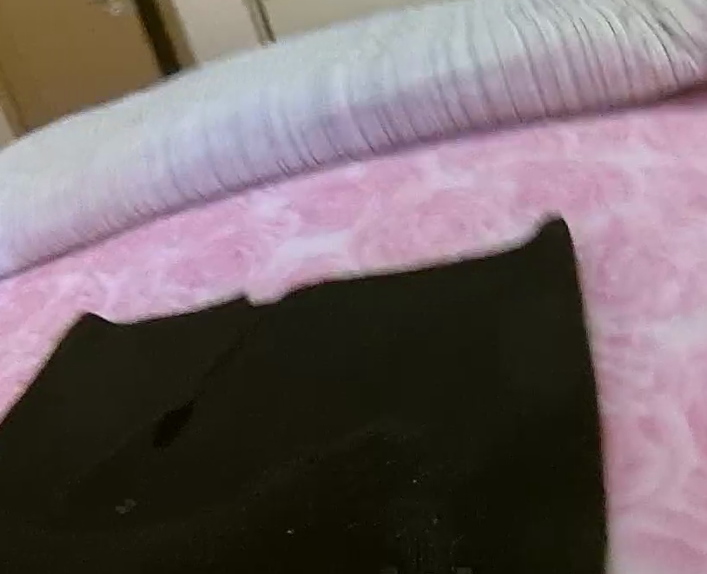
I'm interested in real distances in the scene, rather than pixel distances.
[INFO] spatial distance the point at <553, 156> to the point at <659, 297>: 10 in.
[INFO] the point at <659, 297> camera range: 13 in.
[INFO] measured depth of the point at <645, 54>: 23 in.
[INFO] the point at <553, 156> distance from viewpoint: 22 in.
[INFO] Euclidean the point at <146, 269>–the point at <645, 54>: 22 in.
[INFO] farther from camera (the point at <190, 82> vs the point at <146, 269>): The point at <190, 82>.
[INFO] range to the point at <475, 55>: 26 in.
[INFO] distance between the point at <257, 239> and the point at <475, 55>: 12 in.
